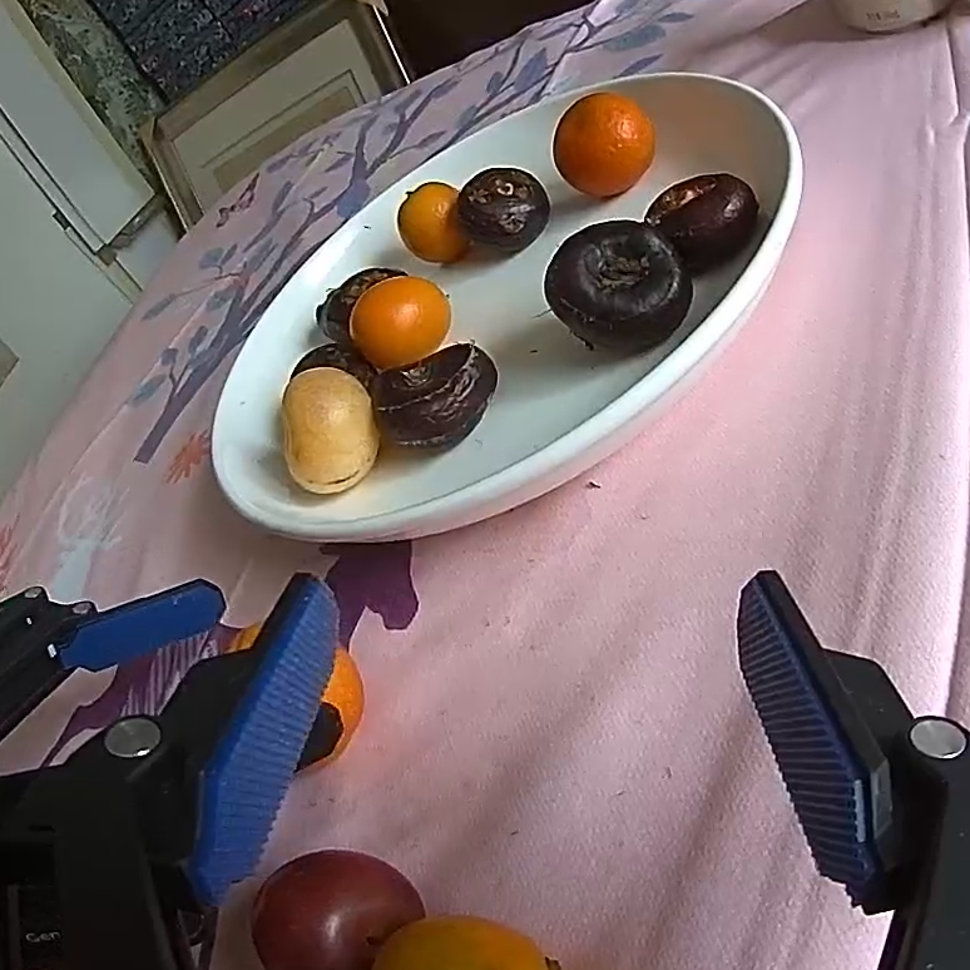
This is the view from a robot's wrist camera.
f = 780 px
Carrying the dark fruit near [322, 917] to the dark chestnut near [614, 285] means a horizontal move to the right in the frame.
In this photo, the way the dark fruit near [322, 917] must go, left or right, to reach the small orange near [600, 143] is right.
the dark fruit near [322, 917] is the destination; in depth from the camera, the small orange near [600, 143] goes closer
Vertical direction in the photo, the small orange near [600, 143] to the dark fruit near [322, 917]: down.
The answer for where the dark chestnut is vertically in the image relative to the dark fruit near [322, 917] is up.
